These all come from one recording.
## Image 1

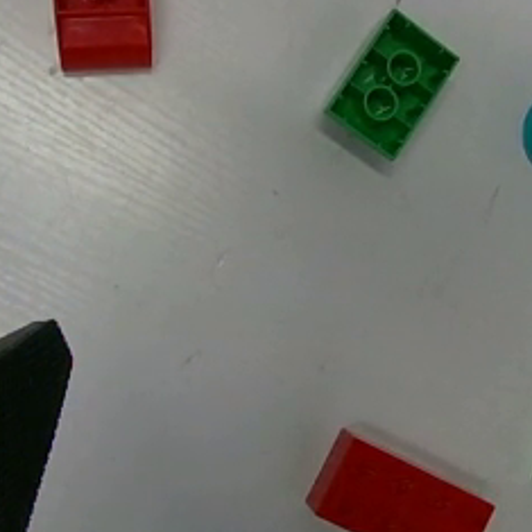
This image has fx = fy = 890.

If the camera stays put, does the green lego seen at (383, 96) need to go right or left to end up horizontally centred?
left
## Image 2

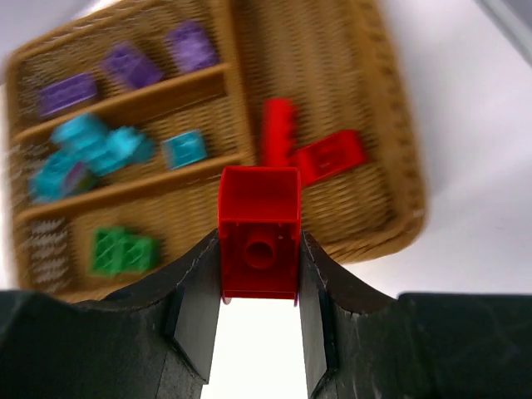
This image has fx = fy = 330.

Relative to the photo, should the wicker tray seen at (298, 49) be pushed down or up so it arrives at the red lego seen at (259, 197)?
down
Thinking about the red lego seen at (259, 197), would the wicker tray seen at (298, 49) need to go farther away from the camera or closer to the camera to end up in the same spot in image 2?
closer
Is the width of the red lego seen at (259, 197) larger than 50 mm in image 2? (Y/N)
N
